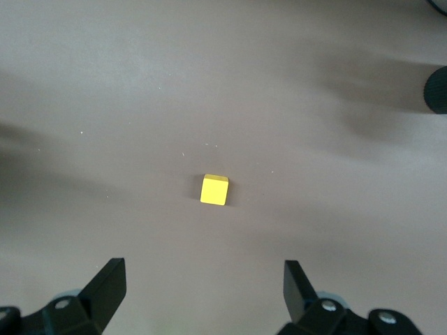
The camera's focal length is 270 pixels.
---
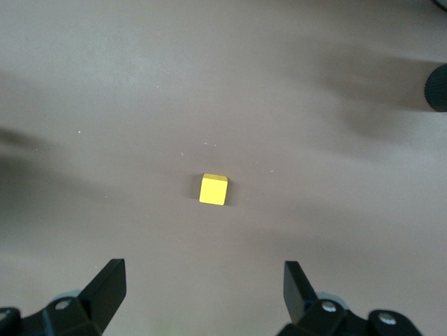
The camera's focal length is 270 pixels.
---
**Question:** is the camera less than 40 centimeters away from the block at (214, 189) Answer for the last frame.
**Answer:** No

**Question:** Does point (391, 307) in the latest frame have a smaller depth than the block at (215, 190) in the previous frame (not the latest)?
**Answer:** No

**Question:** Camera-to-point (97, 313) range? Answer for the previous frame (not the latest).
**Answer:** 11.9 centimeters

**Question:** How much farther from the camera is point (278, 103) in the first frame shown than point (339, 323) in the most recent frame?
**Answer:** 45.4 centimeters

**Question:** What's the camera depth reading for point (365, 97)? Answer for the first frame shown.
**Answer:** 54.6 centimeters

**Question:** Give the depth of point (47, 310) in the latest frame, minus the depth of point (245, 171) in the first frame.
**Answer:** -47.3 centimeters

